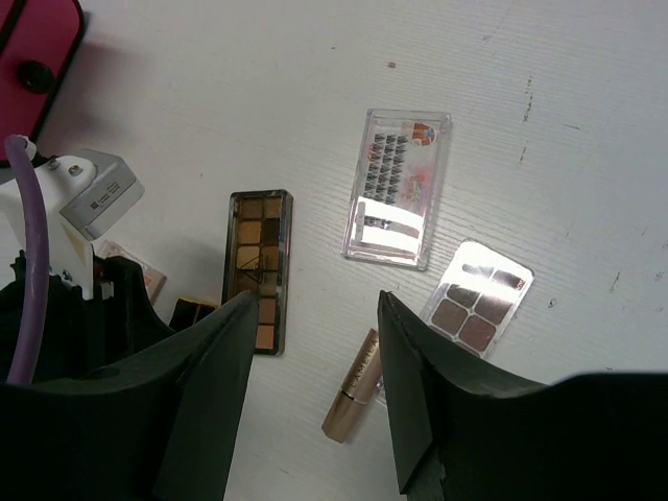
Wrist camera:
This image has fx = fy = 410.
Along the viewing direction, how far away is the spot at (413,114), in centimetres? Roughly 31.7 cm
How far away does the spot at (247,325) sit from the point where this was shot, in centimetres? Roughly 13.4 cm
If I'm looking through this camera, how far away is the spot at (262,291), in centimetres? Roughly 32.2 cm
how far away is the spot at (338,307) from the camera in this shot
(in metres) Roughly 0.309 m
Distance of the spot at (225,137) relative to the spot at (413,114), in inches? Roughly 6.5 in
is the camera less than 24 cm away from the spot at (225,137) No
